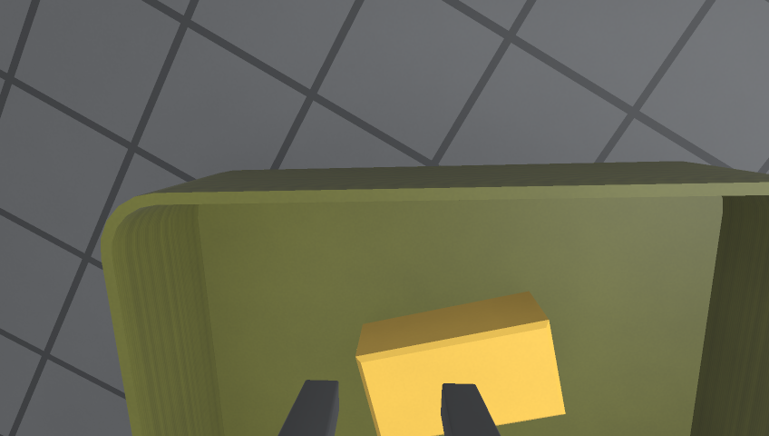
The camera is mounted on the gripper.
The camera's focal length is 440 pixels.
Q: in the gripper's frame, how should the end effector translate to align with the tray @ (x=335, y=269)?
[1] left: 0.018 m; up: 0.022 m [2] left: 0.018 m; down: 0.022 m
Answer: 1
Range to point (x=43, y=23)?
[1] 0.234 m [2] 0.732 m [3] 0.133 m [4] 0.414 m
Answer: 3
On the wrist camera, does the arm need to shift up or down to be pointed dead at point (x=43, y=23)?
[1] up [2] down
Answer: 1
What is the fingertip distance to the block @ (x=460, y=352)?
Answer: 0.023 m
